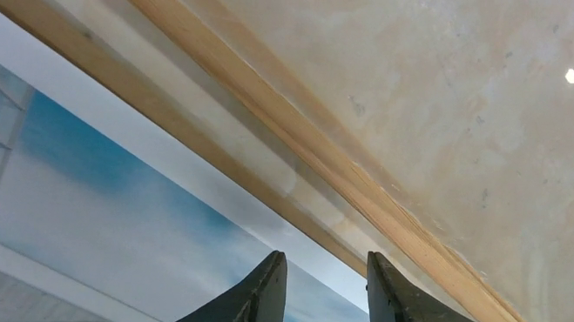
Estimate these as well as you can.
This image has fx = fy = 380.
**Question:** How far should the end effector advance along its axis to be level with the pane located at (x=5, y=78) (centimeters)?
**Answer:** Estimated 2.9 centimeters.

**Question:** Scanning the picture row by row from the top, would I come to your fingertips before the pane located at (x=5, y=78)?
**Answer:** No.

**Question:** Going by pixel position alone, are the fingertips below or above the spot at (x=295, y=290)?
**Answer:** In the image, the fingertips are above the spot at (x=295, y=290).

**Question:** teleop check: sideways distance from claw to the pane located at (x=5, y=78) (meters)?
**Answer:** Close to 0.104 meters to the left.

